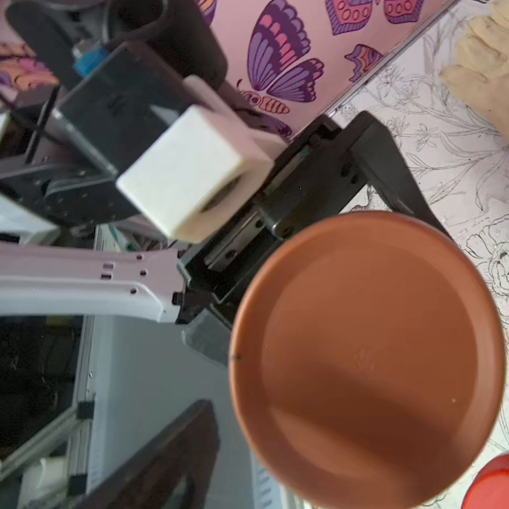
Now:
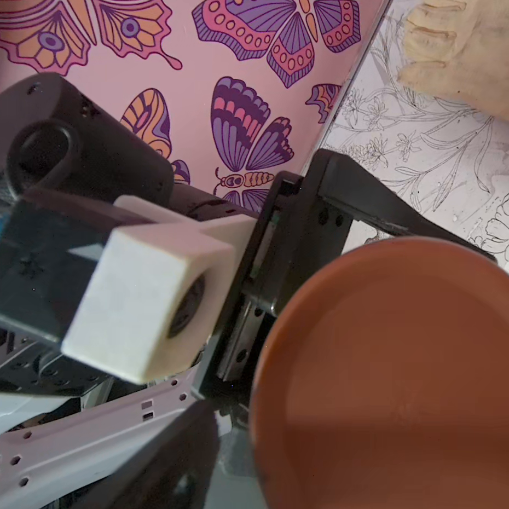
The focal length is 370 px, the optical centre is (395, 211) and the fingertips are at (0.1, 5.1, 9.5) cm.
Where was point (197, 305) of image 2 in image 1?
[224, 196]
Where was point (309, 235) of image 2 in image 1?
[327, 180]
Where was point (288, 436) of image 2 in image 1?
[265, 338]
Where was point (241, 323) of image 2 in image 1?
[241, 227]
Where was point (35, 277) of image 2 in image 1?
[116, 115]
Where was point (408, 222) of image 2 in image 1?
[415, 207]
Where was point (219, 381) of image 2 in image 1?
[203, 267]
